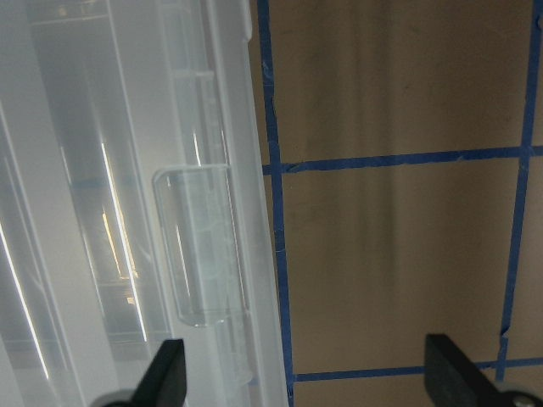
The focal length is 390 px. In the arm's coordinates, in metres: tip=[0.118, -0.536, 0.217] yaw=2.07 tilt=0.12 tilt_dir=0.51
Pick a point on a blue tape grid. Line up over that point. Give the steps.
Blue tape grid: at (276, 169)
Going straight down, the gripper lands at: (285, 209)
Error right in the picture ~ -0.008 m
Error up in the picture ~ 0.041 m
Picture right, in the arm's axes = (cos(yaw), sin(yaw)) = (cos(2.07), sin(2.07)) = (-0.479, 0.878)
Picture up, in the arm's axes = (-sin(yaw), cos(yaw)) = (-0.878, -0.479)
Move = error right * picture right + error up * picture up = -0.008 * (-0.479, 0.878) + 0.041 * (-0.878, -0.479) = (-0.032, -0.027) m
Goal = tip + move = (0.118, -0.536) + (-0.032, -0.027) = (0.086, -0.563) m
Distance to move = sqrt((-0.032)**2 + (-0.027)**2) = 0.042 m
Lined up before moving (within 0.02 m)? 0.042 >= 0.02, so no
